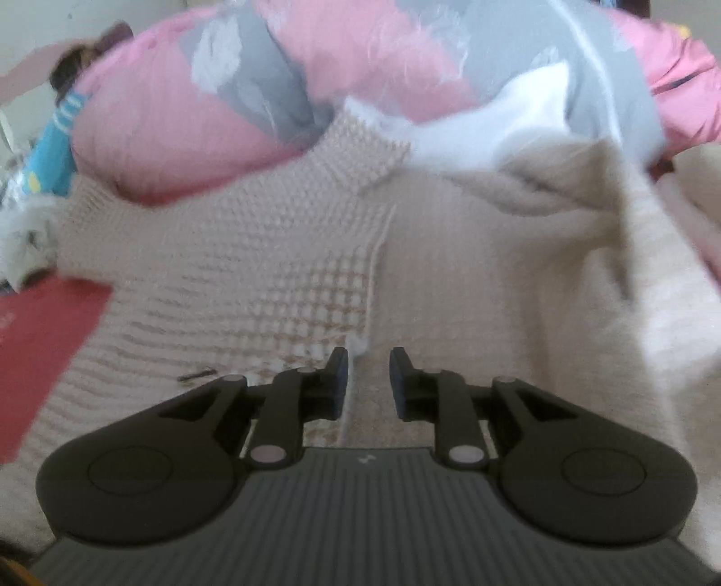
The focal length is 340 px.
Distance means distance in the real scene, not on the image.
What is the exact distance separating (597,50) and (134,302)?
50.4 cm

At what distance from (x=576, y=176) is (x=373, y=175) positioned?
7.38 inches

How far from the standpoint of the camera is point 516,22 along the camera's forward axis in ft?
0.77

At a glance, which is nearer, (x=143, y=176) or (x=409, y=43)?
(x=409, y=43)

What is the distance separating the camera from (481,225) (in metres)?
0.25

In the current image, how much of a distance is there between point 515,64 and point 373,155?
17.7 cm

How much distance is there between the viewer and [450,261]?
0.23 m

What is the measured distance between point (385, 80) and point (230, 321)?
10.99 inches

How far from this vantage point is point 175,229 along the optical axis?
32.0 cm

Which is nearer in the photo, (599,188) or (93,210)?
(599,188)

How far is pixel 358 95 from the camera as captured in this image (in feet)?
1.09

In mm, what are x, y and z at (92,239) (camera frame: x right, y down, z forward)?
(-323, -52, 299)

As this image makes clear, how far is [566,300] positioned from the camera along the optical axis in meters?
0.18

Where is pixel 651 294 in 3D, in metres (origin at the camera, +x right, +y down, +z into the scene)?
(0.142, 0.005, 0.124)

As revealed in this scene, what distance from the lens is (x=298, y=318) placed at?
8.15 inches

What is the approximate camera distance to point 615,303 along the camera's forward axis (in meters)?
0.15

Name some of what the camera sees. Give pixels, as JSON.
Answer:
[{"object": "flat checked coat", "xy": [253, 253]}]

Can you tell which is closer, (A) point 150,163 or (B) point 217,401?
(B) point 217,401
